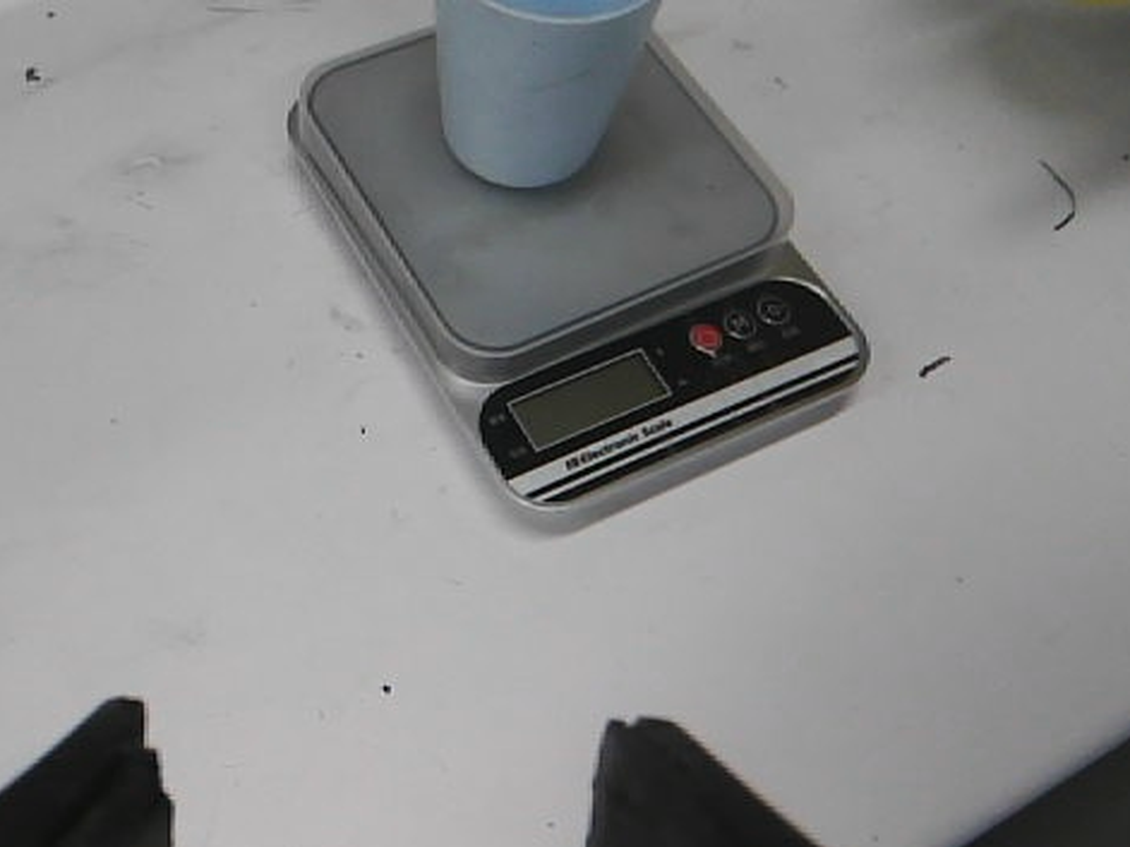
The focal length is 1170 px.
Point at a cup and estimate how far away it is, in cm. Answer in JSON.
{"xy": [538, 85], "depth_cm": 36.8}
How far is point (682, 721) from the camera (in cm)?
37.2
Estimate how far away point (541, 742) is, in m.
0.367
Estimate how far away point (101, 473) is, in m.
0.403
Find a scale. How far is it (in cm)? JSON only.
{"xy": [591, 238], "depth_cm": 41.3}
